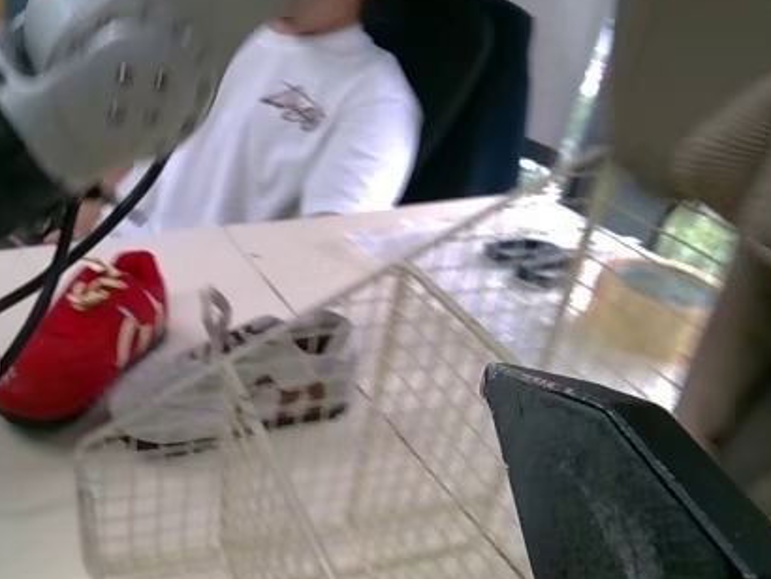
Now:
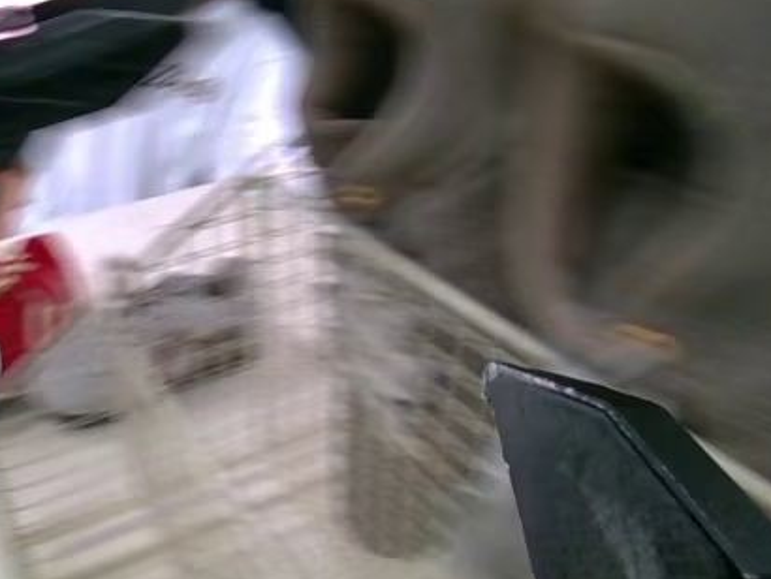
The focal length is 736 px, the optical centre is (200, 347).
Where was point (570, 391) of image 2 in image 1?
on the gripper
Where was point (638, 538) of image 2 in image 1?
on the gripper
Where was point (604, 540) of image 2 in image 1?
on the gripper
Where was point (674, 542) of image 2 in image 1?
on the gripper
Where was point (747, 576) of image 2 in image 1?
on the gripper
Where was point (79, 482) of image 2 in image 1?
[160, 510]
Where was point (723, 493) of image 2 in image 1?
on the gripper
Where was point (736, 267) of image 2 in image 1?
out of view
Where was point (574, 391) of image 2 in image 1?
on the gripper
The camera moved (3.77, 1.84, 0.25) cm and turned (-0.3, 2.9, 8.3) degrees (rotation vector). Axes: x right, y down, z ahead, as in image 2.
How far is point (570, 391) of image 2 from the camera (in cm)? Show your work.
Match in image 1: it moves with the camera, so can't triangulate
Depth: about 8.2 cm
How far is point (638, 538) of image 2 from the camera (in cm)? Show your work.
Match in image 1: it moves with the camera, so can't triangulate
Depth: about 6.8 cm
